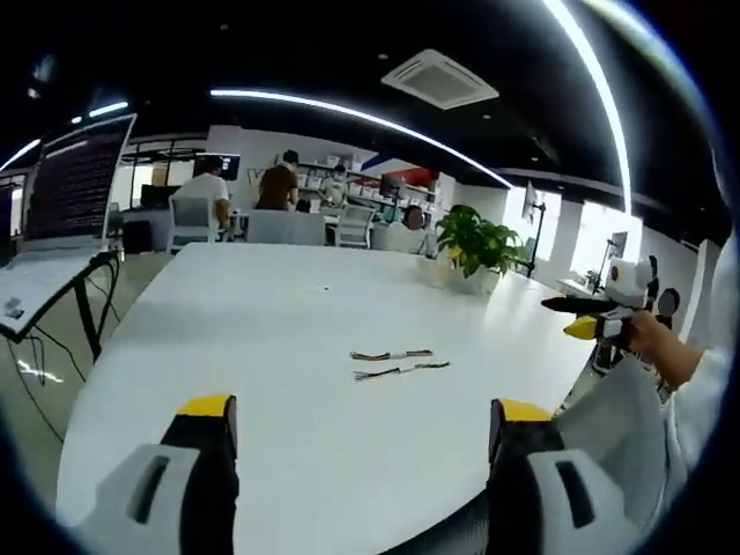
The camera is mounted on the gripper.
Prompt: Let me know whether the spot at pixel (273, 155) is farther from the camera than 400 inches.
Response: no

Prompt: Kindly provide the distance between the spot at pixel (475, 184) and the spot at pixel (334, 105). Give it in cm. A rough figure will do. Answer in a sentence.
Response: As the crow flies, the spot at pixel (475, 184) to the spot at pixel (334, 105) is 468 centimetres.

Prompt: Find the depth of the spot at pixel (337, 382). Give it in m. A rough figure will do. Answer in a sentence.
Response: Seen from the camera, the spot at pixel (337, 382) lies at a depth of 0.33 metres.

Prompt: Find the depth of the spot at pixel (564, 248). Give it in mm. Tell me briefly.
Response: The depth of the spot at pixel (564, 248) is 4065 millimetres.

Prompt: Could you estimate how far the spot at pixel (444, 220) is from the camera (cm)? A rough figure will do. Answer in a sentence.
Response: From the lens, the spot at pixel (444, 220) is about 92 centimetres away.

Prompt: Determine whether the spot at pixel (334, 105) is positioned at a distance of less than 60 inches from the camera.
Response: no

